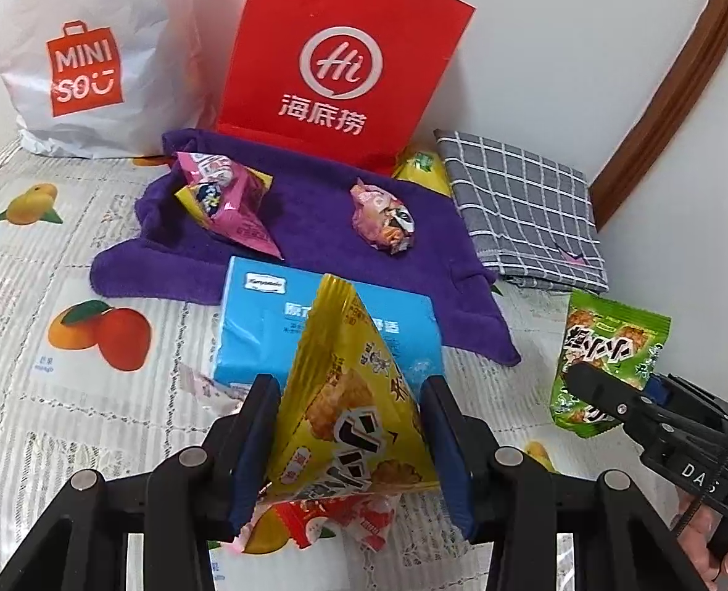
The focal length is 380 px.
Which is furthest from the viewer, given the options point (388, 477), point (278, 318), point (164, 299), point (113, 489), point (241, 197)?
point (241, 197)

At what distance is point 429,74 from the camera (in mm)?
359

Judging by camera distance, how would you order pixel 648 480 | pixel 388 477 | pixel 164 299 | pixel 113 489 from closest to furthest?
pixel 113 489, pixel 388 477, pixel 164 299, pixel 648 480

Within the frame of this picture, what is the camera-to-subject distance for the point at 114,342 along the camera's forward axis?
22.4 centimetres

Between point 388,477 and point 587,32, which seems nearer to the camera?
point 388,477

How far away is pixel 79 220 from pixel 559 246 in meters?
0.631

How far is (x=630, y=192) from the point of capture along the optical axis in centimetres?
59.8

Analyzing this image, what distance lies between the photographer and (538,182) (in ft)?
1.826

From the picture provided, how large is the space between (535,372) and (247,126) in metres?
0.419

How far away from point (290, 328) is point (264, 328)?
1.5cm

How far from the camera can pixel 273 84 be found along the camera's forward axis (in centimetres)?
34.8

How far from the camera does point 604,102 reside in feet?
1.648

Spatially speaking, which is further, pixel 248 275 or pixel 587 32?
pixel 587 32

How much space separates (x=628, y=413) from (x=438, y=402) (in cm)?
12.6

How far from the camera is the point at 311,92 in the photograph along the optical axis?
0.361 m

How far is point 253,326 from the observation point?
0.708ft

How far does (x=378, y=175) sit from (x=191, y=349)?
0.992 feet

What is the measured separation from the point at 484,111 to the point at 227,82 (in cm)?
37.6

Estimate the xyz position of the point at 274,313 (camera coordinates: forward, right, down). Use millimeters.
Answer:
(226, -54, 11)

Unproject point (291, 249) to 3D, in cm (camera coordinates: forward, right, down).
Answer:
(35.2, -6.8, -4.3)

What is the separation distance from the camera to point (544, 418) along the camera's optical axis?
13.30 inches

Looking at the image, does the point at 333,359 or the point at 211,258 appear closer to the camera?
the point at 333,359

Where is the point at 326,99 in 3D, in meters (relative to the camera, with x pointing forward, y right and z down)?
(0.369, -0.039, -0.211)
